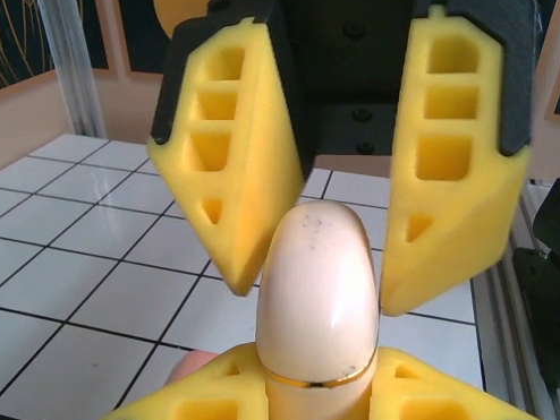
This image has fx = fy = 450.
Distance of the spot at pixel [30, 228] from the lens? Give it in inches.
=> ~23 inches
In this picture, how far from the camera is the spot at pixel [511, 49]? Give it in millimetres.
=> ~90 millimetres
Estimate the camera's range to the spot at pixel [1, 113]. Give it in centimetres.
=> ~71 centimetres
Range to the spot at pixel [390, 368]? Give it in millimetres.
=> ~79 millimetres
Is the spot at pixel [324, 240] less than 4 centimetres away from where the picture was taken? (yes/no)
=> no
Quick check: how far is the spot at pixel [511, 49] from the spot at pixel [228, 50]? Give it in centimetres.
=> ~6 centimetres
